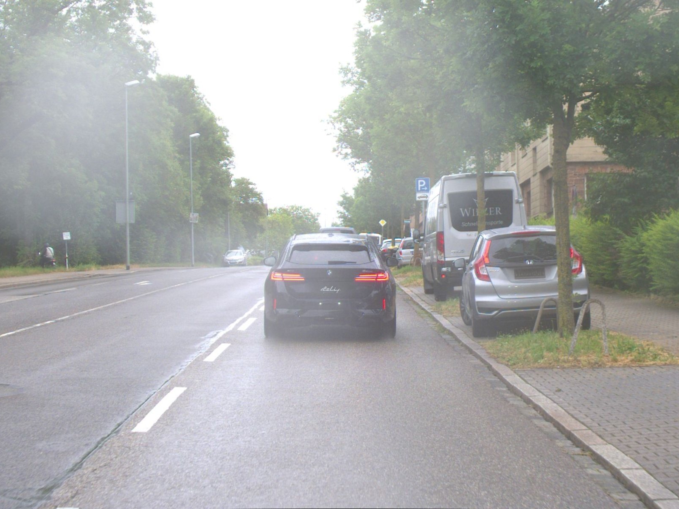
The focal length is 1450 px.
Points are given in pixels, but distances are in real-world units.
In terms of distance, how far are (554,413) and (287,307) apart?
7926 mm

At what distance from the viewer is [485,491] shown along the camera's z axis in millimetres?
8695

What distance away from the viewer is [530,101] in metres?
17.9

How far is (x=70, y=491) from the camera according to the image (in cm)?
852

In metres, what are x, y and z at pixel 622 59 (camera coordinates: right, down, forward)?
(3.26, -2.24, 16.74)

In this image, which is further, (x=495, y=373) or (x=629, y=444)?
(x=495, y=373)

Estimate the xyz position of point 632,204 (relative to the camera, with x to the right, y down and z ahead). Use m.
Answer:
(6.02, -1.02, 29.88)

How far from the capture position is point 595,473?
9282mm

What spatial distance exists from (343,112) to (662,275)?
27.1 metres

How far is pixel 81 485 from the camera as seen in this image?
8.67 m

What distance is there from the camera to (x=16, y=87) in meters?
64.4

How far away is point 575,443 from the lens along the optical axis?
1063cm

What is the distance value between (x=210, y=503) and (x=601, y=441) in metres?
3.46

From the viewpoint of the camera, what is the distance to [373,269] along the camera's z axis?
1982 centimetres

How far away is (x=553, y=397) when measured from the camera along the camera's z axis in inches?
521

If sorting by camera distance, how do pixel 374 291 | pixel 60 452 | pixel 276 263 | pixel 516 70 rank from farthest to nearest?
pixel 276 263, pixel 374 291, pixel 516 70, pixel 60 452

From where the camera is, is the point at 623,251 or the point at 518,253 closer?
the point at 518,253

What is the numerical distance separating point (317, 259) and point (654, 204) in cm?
1199

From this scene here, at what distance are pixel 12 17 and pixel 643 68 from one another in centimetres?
5475

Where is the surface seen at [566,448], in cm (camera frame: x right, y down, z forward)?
(162, 138, 1038)

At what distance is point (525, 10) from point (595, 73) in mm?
1094

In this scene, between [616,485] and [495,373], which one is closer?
[616,485]

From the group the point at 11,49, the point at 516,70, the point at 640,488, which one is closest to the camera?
the point at 640,488
